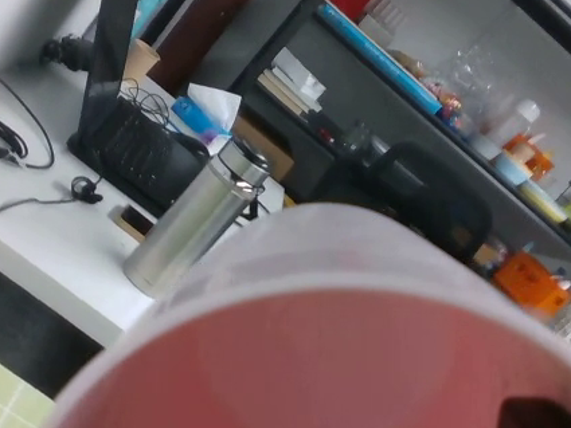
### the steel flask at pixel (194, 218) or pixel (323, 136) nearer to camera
the steel flask at pixel (194, 218)

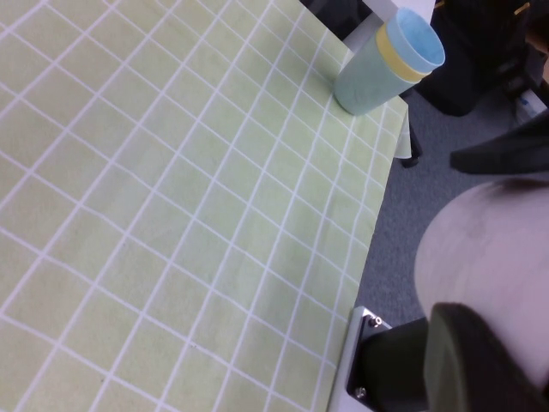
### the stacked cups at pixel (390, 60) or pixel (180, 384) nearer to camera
pixel (180, 384)

